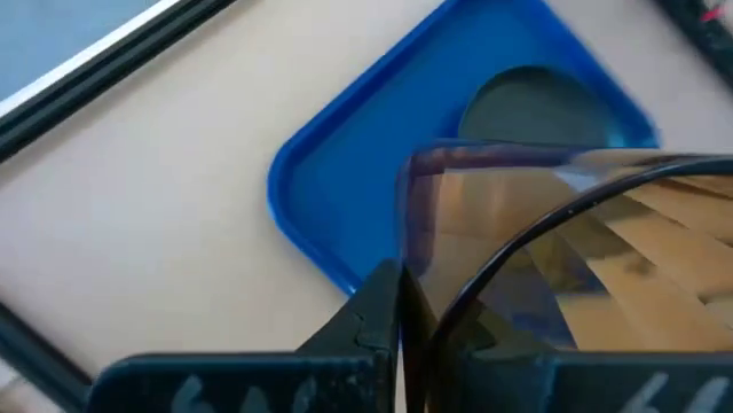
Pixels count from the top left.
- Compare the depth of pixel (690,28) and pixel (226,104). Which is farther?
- Looks like pixel (690,28).
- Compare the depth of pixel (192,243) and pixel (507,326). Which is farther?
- Looks like pixel (192,243).
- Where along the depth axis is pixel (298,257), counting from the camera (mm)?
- I'd say 405 millimeters.
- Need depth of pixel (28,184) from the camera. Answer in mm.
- It's 359 millimeters away.
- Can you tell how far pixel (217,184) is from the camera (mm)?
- I'd estimate 400 millimeters.
